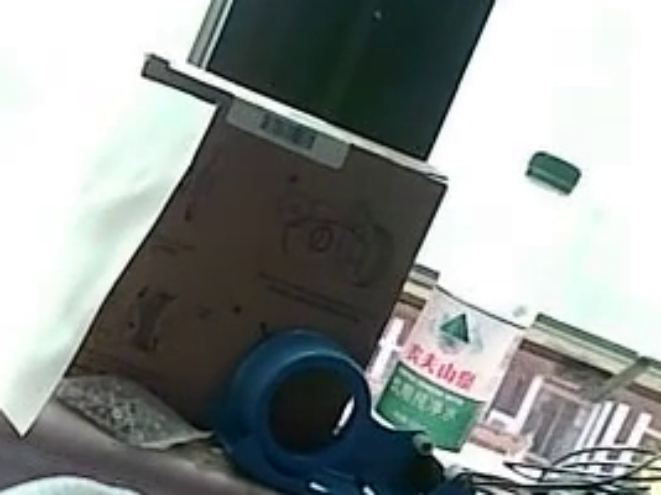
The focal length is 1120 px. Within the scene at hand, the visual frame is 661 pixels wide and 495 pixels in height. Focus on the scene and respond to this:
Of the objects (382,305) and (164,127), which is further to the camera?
(382,305)

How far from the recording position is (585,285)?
1.211 metres

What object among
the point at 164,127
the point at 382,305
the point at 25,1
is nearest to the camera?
the point at 164,127

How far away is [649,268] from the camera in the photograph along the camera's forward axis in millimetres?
1225

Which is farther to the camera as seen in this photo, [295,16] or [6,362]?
[295,16]

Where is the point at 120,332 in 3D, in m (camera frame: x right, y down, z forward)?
(-0.122, 0.049, 0.648)

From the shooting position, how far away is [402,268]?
701 mm

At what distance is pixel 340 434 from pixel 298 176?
0.523 ft

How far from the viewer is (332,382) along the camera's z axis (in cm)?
68.7

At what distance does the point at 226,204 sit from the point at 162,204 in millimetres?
126

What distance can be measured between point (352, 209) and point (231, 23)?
0.228 metres

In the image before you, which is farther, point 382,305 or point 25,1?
point 25,1

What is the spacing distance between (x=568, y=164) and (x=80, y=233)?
1.097ft

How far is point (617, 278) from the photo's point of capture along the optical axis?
121.8cm

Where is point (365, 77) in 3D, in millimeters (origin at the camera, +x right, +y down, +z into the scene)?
(24, -126, 874)

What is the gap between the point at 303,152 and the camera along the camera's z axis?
26.06 inches

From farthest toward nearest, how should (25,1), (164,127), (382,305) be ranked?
(25,1) > (382,305) > (164,127)

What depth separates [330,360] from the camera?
66.9cm

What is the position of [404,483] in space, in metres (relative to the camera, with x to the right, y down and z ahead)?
(0.047, 0.149, 0.714)

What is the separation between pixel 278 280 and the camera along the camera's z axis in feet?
2.216

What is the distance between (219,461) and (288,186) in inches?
6.51

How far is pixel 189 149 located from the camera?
53.2cm

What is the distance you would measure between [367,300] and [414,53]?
0.845ft
